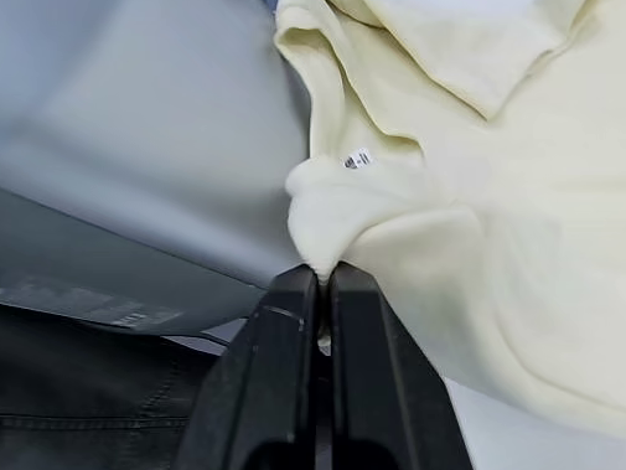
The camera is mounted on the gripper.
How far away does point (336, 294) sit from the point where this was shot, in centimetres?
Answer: It's roughly 7.6 centimetres from the lens.
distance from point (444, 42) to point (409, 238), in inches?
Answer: 8.1 inches or so.
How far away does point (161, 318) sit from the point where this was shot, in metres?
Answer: I'd say 0.221 metres.
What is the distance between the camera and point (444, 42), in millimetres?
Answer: About 248 millimetres.
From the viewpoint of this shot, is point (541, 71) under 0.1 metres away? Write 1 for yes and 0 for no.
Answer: 0
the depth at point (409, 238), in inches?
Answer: Somewhere near 3.9 inches.
